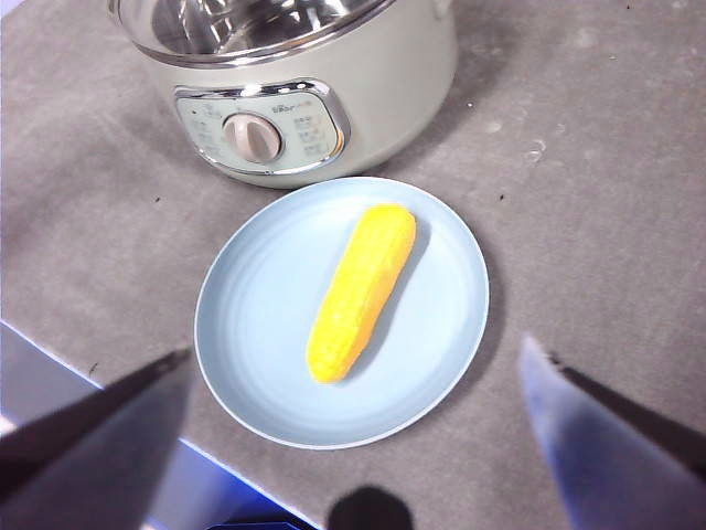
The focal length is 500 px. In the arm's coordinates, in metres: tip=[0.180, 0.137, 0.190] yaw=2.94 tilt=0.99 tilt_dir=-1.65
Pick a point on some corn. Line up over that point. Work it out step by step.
Corn: at (362, 289)
Spot straight below the gripper: (416, 492)
Error right in the image ≈ -0.025 m
Error up in the image ≈ 0.110 m
Image right, in the arm's axes = (cos(yaw), sin(yaw)) = (cos(2.94), sin(2.94)) = (-0.980, 0.200)
Image up, in the arm's axes = (-sin(yaw), cos(yaw)) = (-0.200, -0.980)
Move = error right × image right + error up × image up = -0.025 × (-0.980, 0.200) + 0.110 × (-0.200, -0.980) = (0.002, -0.113) m
Target = tip + move = (0.180, 0.137) + (0.002, -0.113) = (0.182, 0.024) m
Distance to move = √(0.002² + (-0.113)²) = 0.113 m
Lined up already (within 0.02 m)? 0.113 ≥ 0.02, so no
